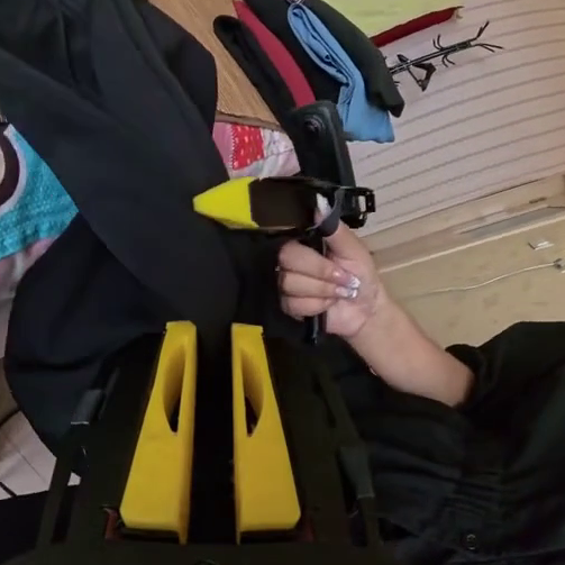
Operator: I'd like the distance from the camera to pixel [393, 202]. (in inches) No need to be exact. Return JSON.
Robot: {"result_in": 115}
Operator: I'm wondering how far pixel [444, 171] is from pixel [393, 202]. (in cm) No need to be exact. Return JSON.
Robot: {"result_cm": 56}
